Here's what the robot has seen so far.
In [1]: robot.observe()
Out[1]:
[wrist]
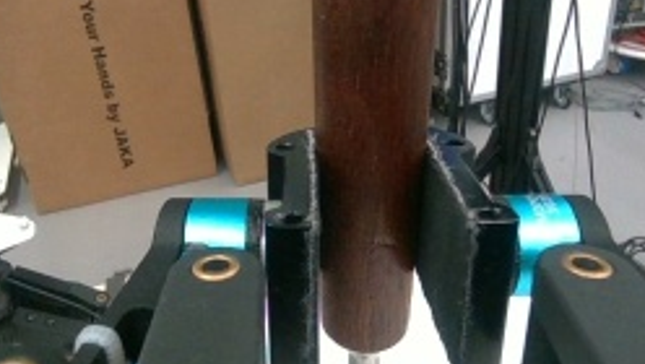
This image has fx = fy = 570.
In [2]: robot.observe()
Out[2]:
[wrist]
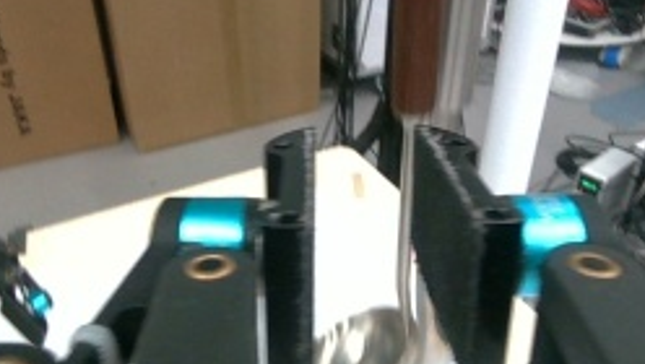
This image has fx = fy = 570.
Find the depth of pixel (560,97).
2.472 meters.
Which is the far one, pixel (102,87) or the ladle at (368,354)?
Pixel (102,87).
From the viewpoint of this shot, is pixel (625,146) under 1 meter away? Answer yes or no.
No.
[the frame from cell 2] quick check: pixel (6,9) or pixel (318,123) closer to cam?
Pixel (6,9).
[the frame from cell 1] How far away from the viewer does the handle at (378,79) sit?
0.086 meters.
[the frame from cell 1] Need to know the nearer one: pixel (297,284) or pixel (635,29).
Pixel (297,284).
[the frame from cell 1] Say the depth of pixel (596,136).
2.179 meters.
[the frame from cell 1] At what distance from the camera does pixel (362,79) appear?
0.087 meters.
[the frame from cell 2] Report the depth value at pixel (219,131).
2.113 meters.
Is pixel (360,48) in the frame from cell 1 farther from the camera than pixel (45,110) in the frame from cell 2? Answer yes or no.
No.
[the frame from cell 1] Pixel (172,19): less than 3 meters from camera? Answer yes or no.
Yes.
